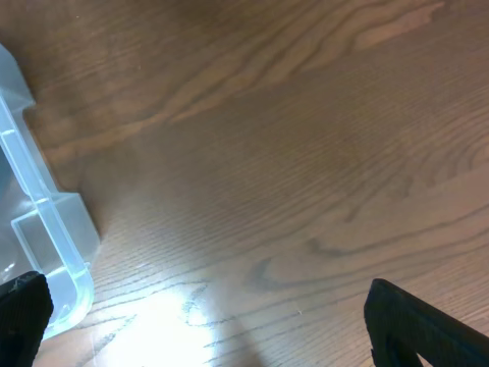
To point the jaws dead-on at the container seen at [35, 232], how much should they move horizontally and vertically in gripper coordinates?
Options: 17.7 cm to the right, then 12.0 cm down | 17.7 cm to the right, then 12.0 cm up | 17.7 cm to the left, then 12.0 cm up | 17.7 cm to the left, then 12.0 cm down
17.7 cm to the left, then 12.0 cm down
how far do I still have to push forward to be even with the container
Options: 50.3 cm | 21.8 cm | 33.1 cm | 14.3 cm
21.8 cm
